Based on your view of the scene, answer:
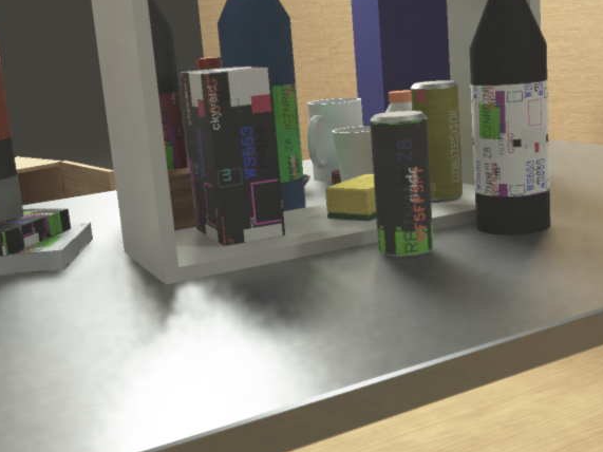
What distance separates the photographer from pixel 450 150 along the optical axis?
97.1cm

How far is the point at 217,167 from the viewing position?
2.785 feet

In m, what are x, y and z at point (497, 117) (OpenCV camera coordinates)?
(0.193, -0.106, 0.847)

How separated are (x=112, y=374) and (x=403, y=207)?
32.6cm

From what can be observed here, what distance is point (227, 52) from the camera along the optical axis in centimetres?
102.6

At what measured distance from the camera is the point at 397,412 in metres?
0.559

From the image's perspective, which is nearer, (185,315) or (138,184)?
(185,315)

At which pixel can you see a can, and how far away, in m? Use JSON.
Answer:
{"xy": [441, 136], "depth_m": 0.966}

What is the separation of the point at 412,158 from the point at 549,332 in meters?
0.237

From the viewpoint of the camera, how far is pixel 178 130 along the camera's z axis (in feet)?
3.524

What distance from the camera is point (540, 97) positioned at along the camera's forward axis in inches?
33.30

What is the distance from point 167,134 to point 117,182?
0.540 feet

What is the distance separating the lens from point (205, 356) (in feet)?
2.006

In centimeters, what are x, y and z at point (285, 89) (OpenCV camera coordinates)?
(-1.9, -16.3, 103.4)

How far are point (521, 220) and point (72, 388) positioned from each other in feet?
1.583

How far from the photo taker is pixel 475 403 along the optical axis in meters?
2.142
